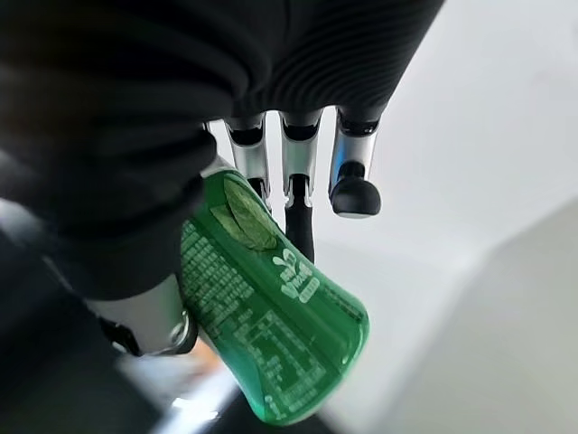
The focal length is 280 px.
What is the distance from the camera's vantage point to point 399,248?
70.5 cm

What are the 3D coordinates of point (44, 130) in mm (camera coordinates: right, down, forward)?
(-37, -17, 47)

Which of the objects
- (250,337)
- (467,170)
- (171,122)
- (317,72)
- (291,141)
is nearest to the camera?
(171,122)

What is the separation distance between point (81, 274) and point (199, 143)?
41 millimetres

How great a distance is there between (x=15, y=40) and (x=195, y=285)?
9.1cm

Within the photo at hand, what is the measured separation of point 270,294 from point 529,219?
0.794 m

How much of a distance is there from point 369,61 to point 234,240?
7.6cm

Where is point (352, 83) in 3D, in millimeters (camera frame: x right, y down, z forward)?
(23, -42, 81)

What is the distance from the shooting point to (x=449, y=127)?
22.96 inches

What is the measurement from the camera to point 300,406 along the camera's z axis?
0.364 feet

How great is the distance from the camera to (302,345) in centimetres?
10.9

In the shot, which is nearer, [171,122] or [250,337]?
[171,122]

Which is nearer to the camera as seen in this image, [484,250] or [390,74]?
[390,74]

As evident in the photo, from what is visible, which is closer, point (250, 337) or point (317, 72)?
point (317, 72)

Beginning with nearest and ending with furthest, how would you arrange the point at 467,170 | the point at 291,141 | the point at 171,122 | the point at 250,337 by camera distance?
1. the point at 171,122
2. the point at 250,337
3. the point at 291,141
4. the point at 467,170

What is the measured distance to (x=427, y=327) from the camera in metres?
0.672

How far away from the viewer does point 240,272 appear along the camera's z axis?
113 mm

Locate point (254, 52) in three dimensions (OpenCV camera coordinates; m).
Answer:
(-0.004, -0.038, 0.061)

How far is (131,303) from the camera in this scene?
74 millimetres

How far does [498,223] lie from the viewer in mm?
661

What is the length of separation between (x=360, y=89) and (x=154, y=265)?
7.4cm

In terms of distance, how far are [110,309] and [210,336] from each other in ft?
0.160

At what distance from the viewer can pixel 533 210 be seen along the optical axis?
2.082 feet
